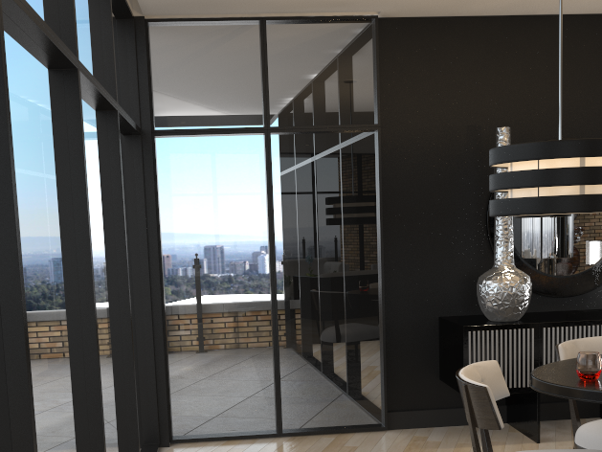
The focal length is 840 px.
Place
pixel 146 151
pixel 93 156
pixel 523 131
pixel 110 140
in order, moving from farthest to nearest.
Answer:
pixel 523 131
pixel 146 151
pixel 110 140
pixel 93 156

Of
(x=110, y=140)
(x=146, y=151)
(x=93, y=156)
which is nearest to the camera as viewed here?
(x=93, y=156)

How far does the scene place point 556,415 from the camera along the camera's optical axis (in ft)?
19.0

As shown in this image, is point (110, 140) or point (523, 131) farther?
point (523, 131)

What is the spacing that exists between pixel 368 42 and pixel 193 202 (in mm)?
1539

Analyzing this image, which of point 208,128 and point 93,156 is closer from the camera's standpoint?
point 93,156

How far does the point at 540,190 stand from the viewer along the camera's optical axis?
3.19 m

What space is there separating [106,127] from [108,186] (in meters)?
0.30

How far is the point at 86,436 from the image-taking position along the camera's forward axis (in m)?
3.15

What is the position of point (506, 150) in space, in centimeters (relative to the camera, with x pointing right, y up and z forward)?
(77, 27, 322)

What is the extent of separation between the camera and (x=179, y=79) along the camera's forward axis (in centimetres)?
558

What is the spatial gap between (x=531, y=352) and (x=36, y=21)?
3.70 meters

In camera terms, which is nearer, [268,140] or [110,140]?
[110,140]

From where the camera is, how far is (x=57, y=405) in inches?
106

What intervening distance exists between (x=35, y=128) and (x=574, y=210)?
186 cm

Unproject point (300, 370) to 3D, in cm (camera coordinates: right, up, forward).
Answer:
(-1, -97, 565)

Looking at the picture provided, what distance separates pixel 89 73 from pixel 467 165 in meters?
3.02

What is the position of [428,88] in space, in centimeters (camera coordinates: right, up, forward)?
(84, 89, 575)

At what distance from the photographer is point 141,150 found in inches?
213

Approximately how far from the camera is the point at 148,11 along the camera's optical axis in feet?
17.6

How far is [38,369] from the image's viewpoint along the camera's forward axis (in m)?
2.47

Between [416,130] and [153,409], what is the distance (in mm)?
2526

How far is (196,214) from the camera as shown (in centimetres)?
558
